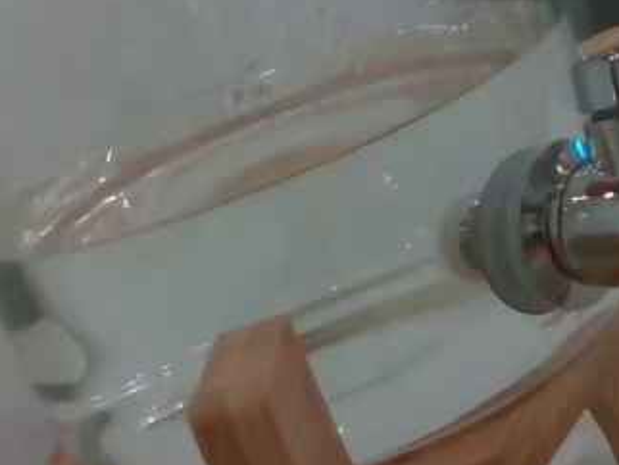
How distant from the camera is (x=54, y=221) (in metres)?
0.23

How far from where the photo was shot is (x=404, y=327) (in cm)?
23.1

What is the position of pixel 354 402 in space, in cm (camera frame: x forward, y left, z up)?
(23.1, -0.9, -3.3)

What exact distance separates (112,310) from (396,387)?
0.190 ft

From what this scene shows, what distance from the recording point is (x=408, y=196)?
0.22m

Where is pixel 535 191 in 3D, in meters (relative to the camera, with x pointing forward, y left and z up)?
(0.225, -0.042, 0.008)

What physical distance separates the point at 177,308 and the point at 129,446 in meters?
0.04

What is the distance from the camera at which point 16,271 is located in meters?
0.24

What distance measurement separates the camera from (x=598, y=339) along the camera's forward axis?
25.2 centimetres

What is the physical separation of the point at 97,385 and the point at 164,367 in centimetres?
2.0

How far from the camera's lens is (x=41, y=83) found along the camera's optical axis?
224 mm

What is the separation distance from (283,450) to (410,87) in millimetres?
74

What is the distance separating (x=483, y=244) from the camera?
0.749 ft

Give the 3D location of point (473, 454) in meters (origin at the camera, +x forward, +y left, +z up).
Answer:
(0.223, -0.030, -0.042)

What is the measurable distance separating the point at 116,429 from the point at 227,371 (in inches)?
2.49

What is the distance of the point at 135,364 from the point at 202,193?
39mm

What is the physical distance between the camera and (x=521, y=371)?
24.0 centimetres

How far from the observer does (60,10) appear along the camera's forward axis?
218 millimetres
